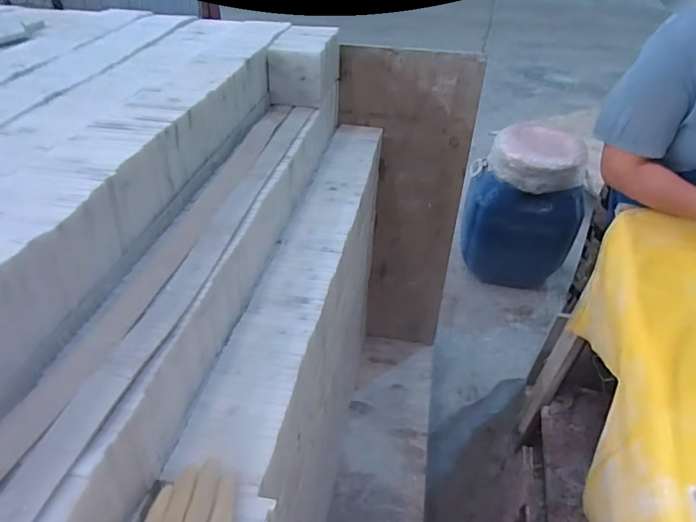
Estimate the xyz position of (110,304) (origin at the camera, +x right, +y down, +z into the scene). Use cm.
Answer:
(-25.9, 4.8, 49.9)

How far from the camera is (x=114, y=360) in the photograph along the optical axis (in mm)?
428

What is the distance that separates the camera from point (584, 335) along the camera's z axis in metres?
0.905

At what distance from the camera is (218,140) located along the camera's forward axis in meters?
0.711

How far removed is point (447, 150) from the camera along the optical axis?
1074 mm

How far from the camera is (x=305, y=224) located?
778mm

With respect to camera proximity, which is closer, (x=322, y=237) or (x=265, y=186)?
(x=265, y=186)

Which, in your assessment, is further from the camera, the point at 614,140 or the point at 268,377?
the point at 614,140

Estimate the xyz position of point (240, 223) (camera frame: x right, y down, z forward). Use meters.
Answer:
(-0.144, -0.050, 0.607)

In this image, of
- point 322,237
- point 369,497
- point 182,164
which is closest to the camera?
point 182,164

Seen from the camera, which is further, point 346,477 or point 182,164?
point 346,477

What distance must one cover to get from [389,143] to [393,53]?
0.198m

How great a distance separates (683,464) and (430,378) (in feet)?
2.569

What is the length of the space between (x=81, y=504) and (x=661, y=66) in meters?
0.996

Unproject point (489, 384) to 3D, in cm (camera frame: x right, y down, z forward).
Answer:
(48.0, 41.9, 155.2)

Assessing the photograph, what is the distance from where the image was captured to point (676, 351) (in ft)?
2.195

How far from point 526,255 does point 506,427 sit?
647 mm

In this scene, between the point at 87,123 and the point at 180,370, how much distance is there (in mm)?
349

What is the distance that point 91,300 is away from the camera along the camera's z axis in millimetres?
484

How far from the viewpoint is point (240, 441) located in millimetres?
481

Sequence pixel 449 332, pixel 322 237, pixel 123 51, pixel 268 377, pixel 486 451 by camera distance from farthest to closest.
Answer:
pixel 449 332, pixel 486 451, pixel 123 51, pixel 322 237, pixel 268 377

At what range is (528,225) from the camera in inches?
65.10

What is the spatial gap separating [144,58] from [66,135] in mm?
301
